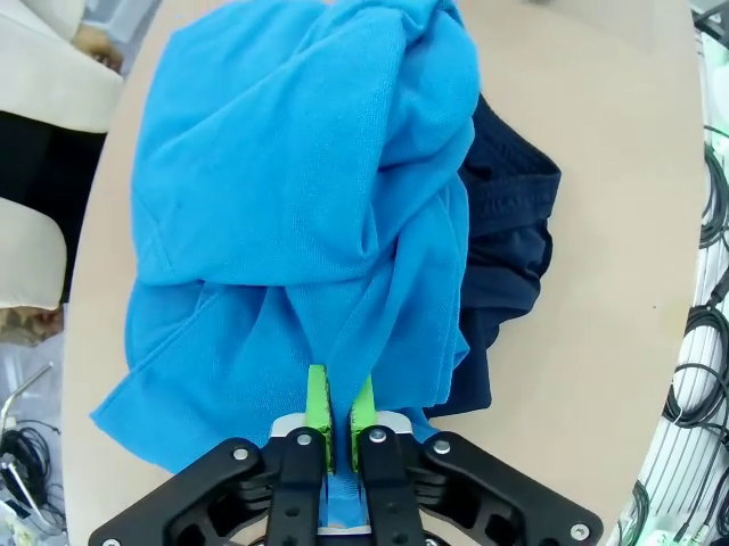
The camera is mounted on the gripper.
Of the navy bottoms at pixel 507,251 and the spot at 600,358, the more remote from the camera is the spot at 600,358.
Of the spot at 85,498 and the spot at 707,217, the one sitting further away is the spot at 707,217.
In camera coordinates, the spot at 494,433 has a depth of 32.4 centimetres.
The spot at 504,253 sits 27.7 centimetres from the camera.
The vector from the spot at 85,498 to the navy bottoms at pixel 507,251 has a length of 48.3 centimetres.
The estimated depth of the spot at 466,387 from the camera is 27.7 centimetres.
